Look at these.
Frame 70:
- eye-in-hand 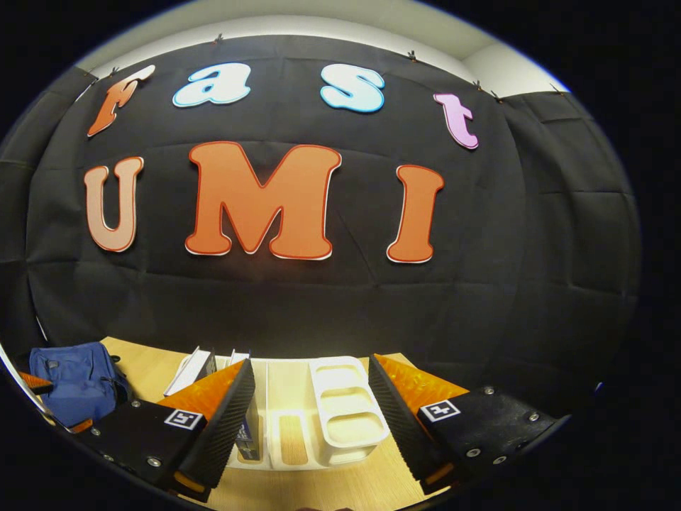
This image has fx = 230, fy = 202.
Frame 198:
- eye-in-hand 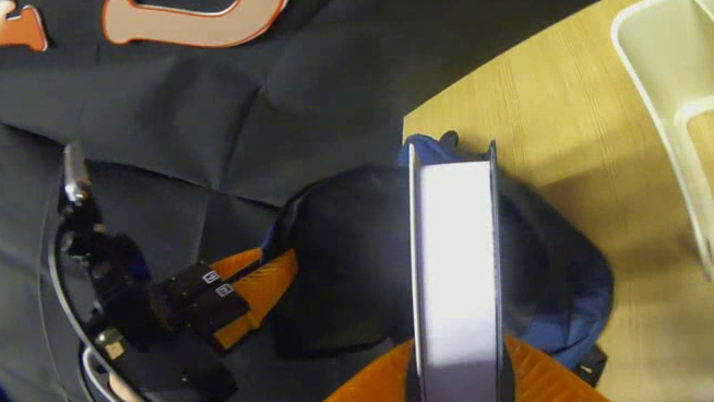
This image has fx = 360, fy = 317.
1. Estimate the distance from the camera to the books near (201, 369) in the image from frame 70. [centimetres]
about 24.9 cm
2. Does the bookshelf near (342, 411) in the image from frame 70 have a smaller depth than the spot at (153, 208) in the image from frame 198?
yep
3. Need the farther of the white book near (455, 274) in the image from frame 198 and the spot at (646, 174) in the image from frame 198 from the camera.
the spot at (646, 174) in the image from frame 198
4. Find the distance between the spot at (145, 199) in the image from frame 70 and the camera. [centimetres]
about 42.1 cm
